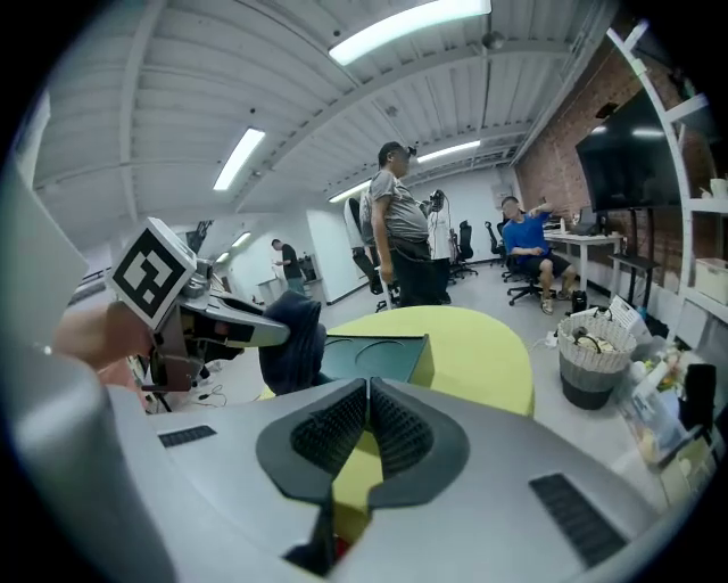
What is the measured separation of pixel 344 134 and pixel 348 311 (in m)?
3.221

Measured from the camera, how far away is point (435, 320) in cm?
50.1

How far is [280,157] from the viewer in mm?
2072

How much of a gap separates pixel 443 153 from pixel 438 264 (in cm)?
237.4

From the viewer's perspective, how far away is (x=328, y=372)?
0.259m

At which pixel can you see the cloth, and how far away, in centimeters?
(294, 336), 20.1 centimeters

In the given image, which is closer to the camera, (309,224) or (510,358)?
(510,358)

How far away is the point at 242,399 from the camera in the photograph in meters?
1.463

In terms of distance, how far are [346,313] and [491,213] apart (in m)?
4.832

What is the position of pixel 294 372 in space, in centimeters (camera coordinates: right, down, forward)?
(-9.4, 9.8, 19.6)

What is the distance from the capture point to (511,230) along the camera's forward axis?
157.4 centimetres

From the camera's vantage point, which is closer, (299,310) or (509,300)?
(299,310)

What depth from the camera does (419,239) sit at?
114.3 centimetres

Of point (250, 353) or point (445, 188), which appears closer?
point (250, 353)

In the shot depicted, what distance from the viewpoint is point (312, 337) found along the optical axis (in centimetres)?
22.0

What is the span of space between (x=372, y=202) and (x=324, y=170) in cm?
307.1

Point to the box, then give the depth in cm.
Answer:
(375, 356), 27.0 cm

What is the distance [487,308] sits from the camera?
78.74 inches

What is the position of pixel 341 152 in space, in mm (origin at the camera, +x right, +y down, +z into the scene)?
(-510, -2689, 2697)
